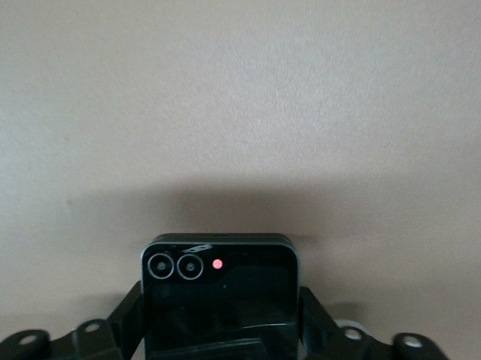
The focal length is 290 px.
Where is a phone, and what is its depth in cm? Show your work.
Pixel: (221, 292)
Opposite edges: (143, 297), (297, 297)
Span in pixels = 297 - 143 = 154 px
True span ≈ 6.9 cm
Distance from the camera = focal length × true span / span in pixels = 290 × 6.9 / 154 = 13.0 cm
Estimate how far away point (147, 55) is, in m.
0.137
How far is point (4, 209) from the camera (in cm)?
14.7
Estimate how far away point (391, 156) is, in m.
0.135
